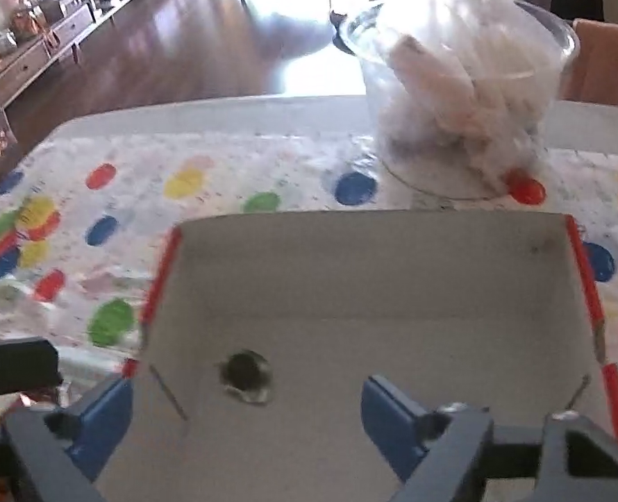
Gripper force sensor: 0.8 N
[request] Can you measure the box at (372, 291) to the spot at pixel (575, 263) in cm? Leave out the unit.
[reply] 15.6
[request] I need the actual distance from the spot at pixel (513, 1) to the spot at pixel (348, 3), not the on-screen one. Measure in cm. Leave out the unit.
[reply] 253.4
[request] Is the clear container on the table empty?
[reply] No, it has something in it.
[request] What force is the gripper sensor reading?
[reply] The gripper force sensor reads 0.8 N.
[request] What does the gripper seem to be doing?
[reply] It seems to be picking up a small object from an open box or putting one into it.
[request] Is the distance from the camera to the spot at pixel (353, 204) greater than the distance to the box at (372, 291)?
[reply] yes
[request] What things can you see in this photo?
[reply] I can see an open cardboard box with a small dark object in it, a clear container with crumpled plastic, a table with a colorful dotted cover, a wooden floor, a cabinet with drawers and the gripper's fingers.
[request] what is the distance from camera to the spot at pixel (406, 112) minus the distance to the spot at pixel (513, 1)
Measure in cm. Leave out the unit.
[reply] 8.4
